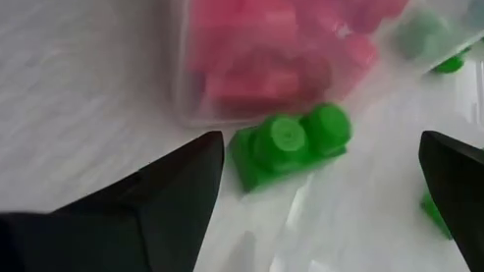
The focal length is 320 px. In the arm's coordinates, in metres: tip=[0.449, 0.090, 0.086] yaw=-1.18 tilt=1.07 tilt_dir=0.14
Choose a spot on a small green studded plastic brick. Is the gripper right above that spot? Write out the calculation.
Small green studded plastic brick: pixel (277, 148)
Spot straight below the gripper: (245, 218)
Error right in the picture ≈ 0.002 m
Error up in the picture ≈ 0.023 m
Picture right, in the arm's axes = (cos(yaw), sin(yaw)) = (cos(-1.18), sin(-1.18)) = (0.381, -0.925)
Picture up, in the arm's axes = (-sin(yaw), cos(yaw)) = (0.925, 0.381)
Move = error right * picture right + error up * picture up = 0.002 * (0.381, -0.925) + 0.023 * (0.925, 0.381) = (0.022, 0.007) m
Goal = tip + move = (0.449, 0.090) + (0.022, 0.007) = (0.471, 0.097) m
Length of the move = sqrt(0.022^2 + 0.007^2) = 0.023 m
Lined up (within 0.02 m)? 0.023 >= 0.02, so no
